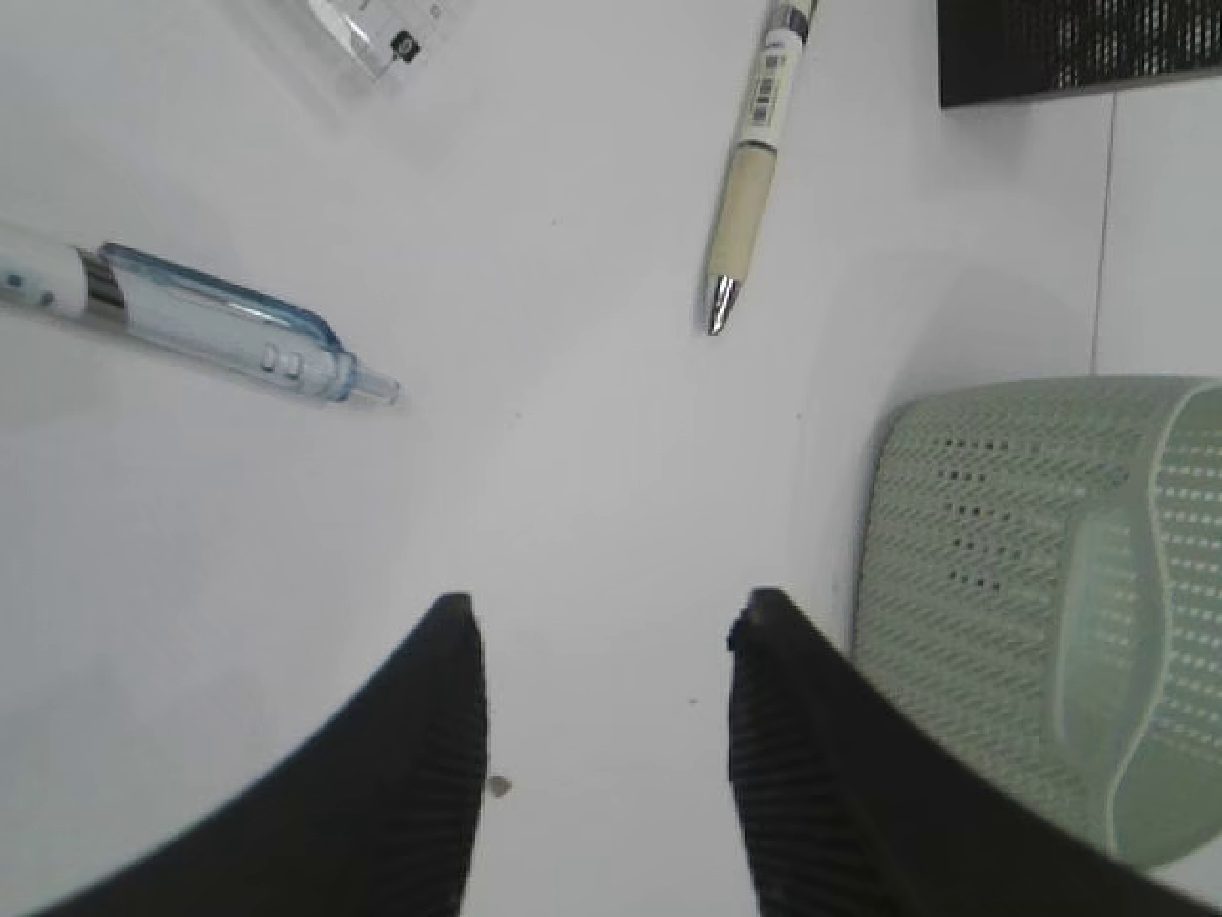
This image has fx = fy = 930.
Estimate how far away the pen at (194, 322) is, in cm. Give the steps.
Actual size ≈ 1.5 cm
Opposite edges: (185, 354), (209, 275)
Apparent size = √((209 - 185)² + (354 - 275)²) = 83 px
Distance = focal length · actual size / apparent size = 930 · 1.5 / 83 = 16.8 cm
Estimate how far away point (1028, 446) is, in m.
0.280
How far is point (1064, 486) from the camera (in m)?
0.268
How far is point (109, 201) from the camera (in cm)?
16.7
